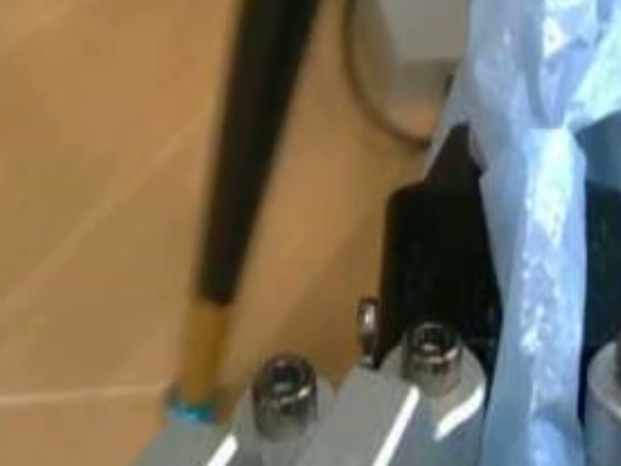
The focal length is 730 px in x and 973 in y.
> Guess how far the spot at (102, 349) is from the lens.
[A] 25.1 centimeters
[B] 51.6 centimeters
[B]
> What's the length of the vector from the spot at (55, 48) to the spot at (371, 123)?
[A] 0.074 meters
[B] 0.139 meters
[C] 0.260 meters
[C]
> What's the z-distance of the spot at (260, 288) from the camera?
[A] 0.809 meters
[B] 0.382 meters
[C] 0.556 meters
[C]
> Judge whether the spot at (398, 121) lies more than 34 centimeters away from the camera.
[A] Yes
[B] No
[A]
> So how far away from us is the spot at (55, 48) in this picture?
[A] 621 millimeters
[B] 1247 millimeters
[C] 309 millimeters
[A]
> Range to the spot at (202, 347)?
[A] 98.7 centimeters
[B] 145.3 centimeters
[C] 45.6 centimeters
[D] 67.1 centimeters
[C]
